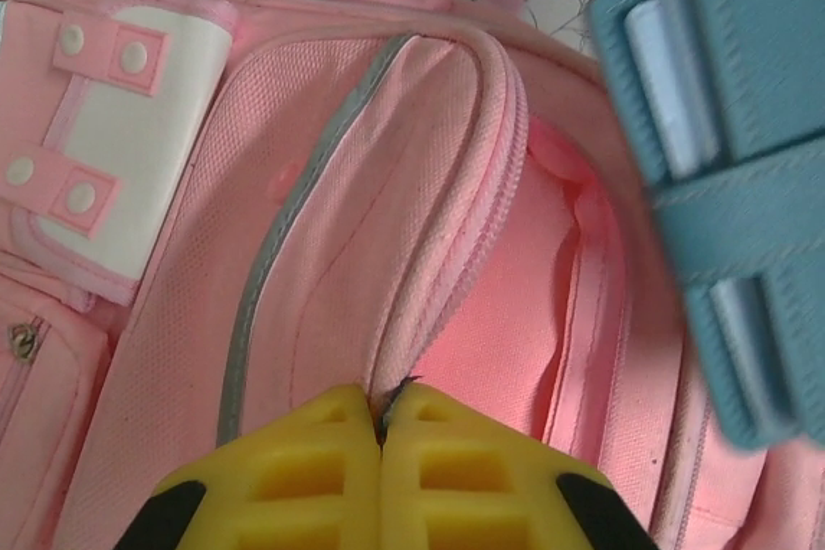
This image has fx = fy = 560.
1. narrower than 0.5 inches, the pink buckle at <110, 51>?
No
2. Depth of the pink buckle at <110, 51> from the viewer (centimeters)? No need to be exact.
22 centimeters
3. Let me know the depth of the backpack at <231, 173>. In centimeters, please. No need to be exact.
19 centimeters
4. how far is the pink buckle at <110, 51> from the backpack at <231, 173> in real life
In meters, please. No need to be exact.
0.08 meters
